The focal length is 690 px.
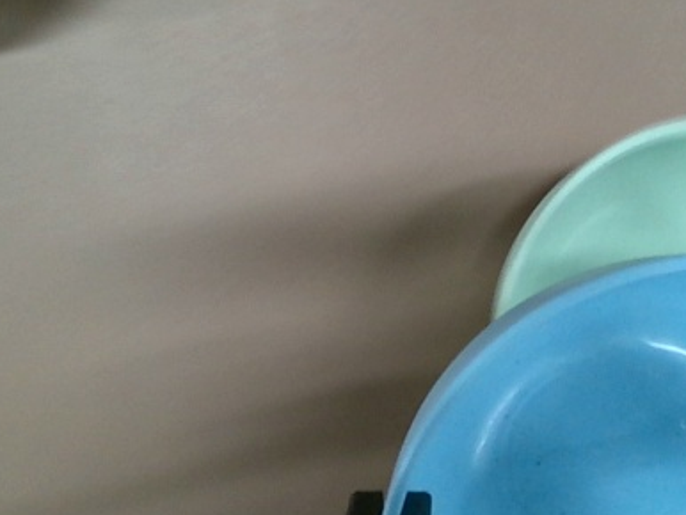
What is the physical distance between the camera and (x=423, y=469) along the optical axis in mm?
171

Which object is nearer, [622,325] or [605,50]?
[622,325]

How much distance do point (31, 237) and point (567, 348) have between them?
0.18 metres

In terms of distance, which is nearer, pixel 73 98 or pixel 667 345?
pixel 667 345

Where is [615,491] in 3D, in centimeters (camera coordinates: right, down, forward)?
(7.8, 6.7, 18.6)

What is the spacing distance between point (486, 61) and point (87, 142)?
14.2 centimetres

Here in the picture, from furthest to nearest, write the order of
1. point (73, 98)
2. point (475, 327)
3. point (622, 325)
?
point (475, 327) > point (73, 98) > point (622, 325)

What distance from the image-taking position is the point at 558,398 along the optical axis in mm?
181

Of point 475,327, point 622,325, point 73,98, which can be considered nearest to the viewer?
point 622,325

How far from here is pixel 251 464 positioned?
0.889ft

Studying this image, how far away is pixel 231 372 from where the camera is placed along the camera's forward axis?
0.26 m

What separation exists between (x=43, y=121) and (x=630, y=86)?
0.690 feet

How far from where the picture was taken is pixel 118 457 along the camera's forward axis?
267 mm

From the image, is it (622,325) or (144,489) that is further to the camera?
(144,489)

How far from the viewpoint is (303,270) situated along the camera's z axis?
0.26m

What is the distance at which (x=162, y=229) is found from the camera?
25.4 cm

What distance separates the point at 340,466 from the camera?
273 millimetres

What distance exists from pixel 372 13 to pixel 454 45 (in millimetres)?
31

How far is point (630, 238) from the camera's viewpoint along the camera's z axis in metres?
0.25

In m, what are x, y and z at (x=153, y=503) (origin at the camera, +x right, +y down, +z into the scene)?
(-0.071, 0.094, 0.271)

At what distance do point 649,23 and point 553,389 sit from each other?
0.15 metres

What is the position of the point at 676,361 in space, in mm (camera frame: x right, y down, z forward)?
(89, 28, 173)

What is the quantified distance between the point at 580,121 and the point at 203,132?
139 millimetres
